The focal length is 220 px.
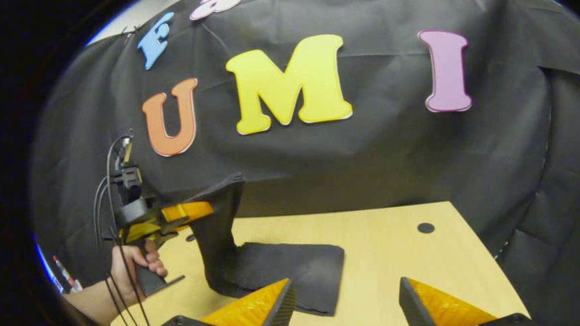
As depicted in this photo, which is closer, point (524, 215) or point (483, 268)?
point (483, 268)

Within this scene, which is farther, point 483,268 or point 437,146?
point 437,146

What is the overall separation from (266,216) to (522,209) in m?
1.050

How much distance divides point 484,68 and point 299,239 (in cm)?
88.1

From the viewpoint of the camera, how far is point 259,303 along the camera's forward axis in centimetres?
10.2

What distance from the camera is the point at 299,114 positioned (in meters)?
0.591

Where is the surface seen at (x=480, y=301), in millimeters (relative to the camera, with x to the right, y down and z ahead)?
(368, 312, 208)

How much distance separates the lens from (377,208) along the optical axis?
0.668m

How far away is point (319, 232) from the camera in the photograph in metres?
0.614

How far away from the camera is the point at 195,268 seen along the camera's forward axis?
56.5 centimetres

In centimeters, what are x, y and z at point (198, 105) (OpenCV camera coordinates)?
(-31.9, -22.4, 65.6)

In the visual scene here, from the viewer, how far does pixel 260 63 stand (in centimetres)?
56.3

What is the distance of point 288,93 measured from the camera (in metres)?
0.576

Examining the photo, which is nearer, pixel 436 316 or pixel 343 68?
pixel 436 316

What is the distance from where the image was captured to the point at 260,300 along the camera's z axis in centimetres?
10.6

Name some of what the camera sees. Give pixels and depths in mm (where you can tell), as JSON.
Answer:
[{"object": "folded jeans", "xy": [292, 271], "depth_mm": 455}, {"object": "cuffs", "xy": [224, 190]}]

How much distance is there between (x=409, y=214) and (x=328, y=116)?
17.09 inches

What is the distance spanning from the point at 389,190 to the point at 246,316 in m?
0.647
